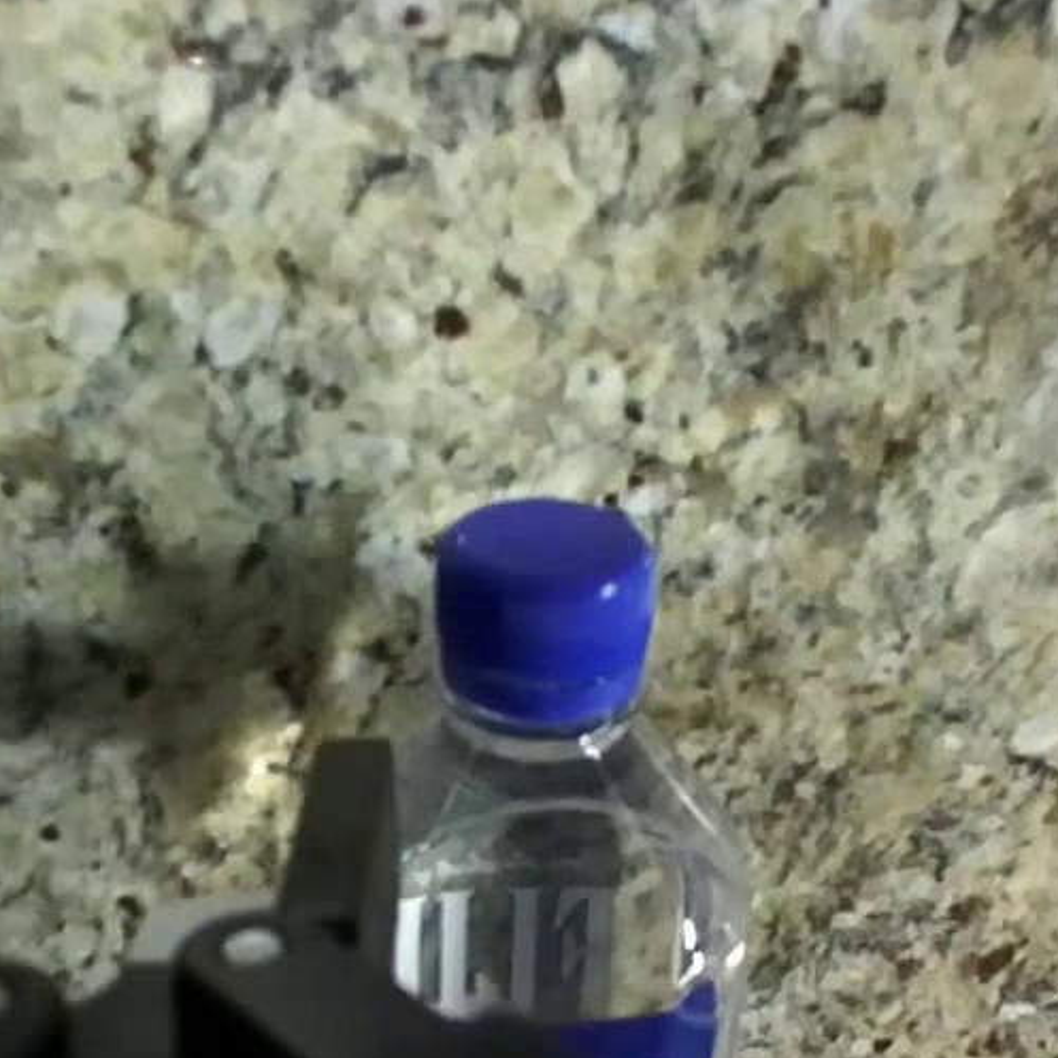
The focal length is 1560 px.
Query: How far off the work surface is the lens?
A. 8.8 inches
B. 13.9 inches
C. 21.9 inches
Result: A
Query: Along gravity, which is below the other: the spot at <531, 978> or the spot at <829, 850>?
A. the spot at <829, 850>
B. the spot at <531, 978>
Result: A
